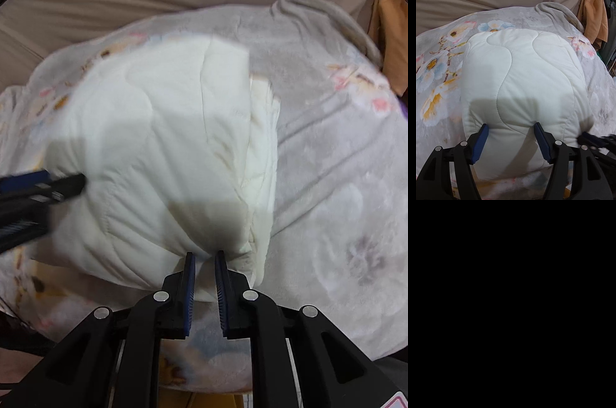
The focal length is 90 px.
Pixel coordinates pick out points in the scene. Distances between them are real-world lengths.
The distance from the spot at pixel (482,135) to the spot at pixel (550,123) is 3 inches.
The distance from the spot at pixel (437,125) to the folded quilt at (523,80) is 10 inches.
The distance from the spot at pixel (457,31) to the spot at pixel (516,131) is 20 inches.
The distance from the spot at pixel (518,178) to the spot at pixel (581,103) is 7 inches.
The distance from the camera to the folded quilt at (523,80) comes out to 5 inches.
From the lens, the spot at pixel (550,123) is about 4 inches away.
